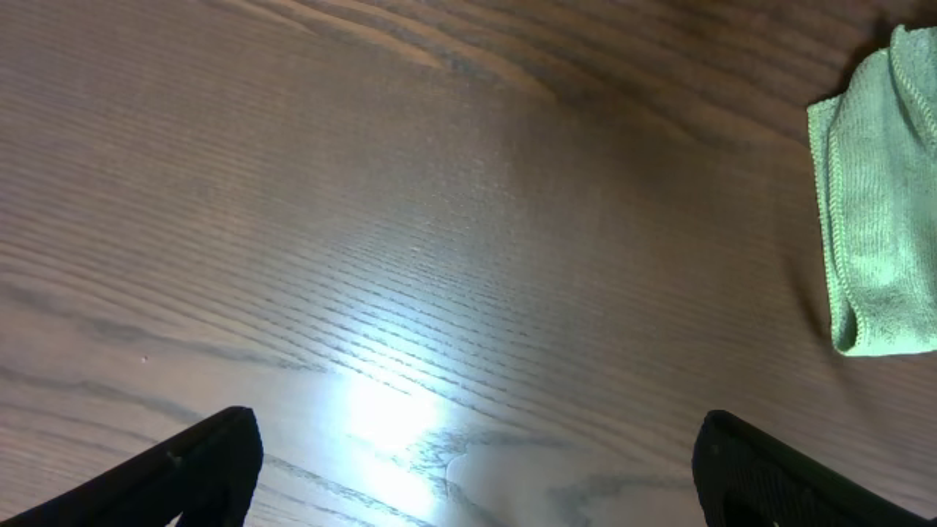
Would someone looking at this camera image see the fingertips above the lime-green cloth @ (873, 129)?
no
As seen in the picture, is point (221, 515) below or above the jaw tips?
below
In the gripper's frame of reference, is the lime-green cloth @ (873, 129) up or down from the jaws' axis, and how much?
up 1.2 in
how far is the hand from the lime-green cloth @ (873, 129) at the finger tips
approx. 10.4 in
